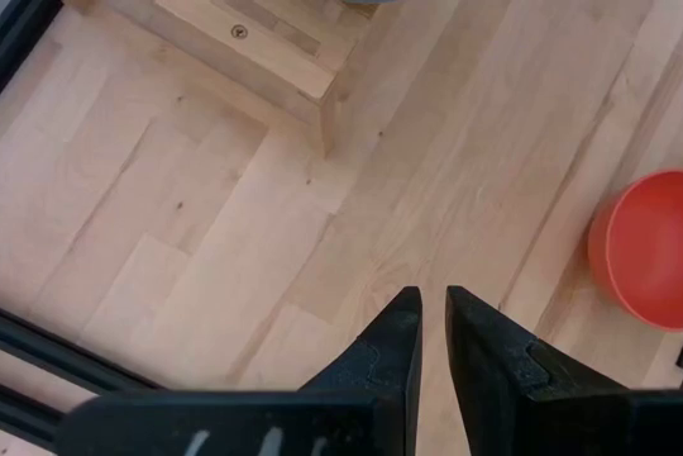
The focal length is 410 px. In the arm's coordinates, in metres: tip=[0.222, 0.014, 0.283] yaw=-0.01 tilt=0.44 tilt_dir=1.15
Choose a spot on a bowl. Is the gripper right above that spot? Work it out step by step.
Bowl: pixel (668, 242)
Going straight down, the gripper lands at: (355, 268)
Error right in the picture ~ 0.330 m
Error up in the picture ~ 0.026 m
Picture right, in the arm's axes = (cos(yaw), sin(yaw)) = (cos(-0.01), sin(-0.01)) = (1.000, -0.010)
Picture up, in the arm's axes = (-sin(yaw), cos(yaw)) = (0.010, 1.000)
Move = error right * picture right + error up * picture up = 0.330 * (1.000, -0.010) + 0.026 * (0.010, 1.000) = (0.330, 0.023) m
Target = tip + move = (0.222, 0.014) + (0.330, 0.023) = (0.552, 0.037) m
Length of the move = sqrt(0.330**2 + 0.023**2) = 0.331 m
Lined up (within 0.02 m)? 0.331 >= 0.02, so no
